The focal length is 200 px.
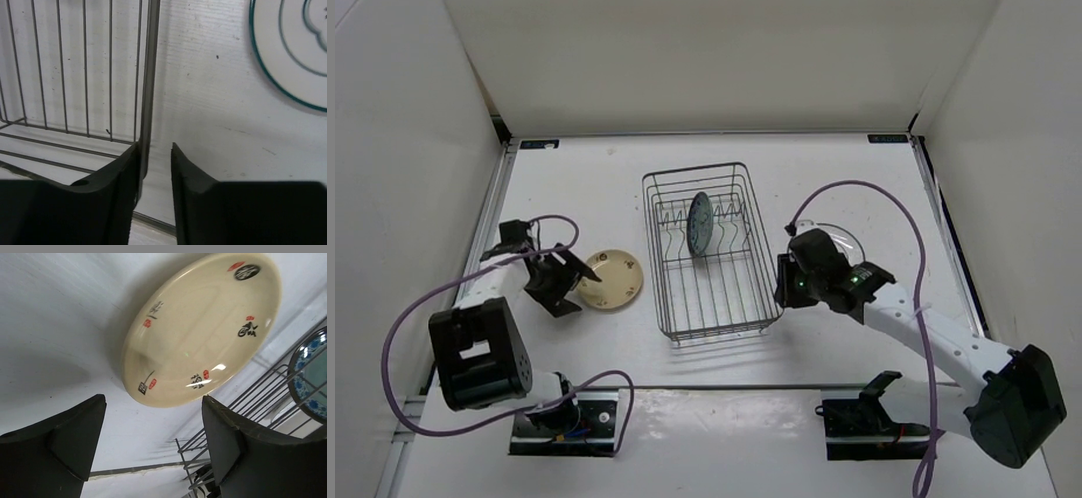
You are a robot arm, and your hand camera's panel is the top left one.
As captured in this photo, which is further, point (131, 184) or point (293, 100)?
point (293, 100)

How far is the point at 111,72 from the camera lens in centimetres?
23.7

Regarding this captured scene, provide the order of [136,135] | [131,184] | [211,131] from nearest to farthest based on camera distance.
[131,184], [211,131], [136,135]

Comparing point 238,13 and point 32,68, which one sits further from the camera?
point 32,68

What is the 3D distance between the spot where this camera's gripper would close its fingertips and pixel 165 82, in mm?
101

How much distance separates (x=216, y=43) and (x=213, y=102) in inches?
2.40

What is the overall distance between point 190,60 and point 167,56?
0.082ft

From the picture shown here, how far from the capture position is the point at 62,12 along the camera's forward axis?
0.23 meters

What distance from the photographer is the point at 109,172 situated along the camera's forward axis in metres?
0.09

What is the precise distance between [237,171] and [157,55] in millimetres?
162

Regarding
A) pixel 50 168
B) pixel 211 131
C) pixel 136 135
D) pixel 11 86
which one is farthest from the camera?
pixel 50 168

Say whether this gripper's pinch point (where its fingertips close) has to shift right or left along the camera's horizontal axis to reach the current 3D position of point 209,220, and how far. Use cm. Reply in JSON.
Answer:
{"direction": "right", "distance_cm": 1.7}

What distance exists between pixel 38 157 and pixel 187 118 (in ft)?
0.77

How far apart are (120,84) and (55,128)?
119 mm

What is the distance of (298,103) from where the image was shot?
0.19 meters

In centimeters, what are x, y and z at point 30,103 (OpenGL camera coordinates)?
(-18.7, 3.0, -27.7)

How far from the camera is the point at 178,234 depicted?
0.296 ft

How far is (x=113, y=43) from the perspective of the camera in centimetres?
22.7

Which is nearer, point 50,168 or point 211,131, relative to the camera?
point 211,131

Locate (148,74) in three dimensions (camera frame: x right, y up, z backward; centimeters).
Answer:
(-1.8, 5.8, -22.6)

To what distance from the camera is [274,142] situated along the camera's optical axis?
21.6 cm

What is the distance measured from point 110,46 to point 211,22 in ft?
0.37

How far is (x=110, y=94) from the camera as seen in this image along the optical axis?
0.24 metres

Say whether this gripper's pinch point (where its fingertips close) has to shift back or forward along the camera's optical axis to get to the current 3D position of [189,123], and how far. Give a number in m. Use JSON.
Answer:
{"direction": "forward", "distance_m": 0.083}

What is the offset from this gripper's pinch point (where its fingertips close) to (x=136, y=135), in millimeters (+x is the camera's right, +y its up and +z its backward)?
(-28, 4, -103)

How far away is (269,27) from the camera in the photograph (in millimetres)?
185

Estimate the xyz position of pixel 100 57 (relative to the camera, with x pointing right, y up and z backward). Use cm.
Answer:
(-7.4, 8.0, -23.5)
